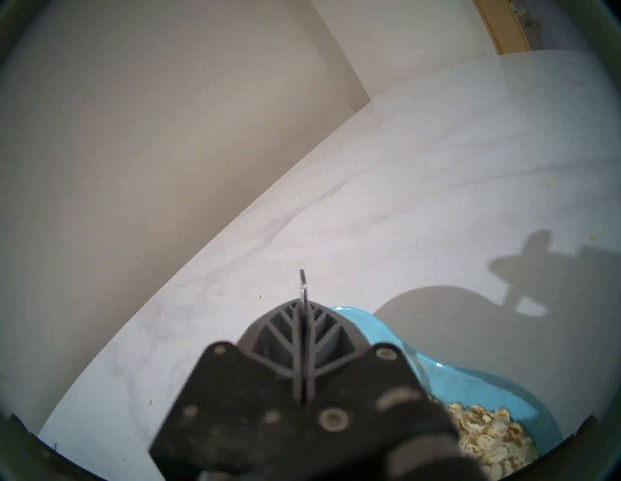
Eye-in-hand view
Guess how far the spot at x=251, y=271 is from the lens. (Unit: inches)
It's 16.0 in away.
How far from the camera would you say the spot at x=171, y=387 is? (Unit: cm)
That's 29.1 cm.
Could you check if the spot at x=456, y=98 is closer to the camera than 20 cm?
no
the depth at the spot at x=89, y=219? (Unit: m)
It's about 0.660 m away.
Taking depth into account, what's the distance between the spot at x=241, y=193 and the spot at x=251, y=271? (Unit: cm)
About 53.2 cm apart.
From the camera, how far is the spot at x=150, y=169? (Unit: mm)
It's about 716 mm away.
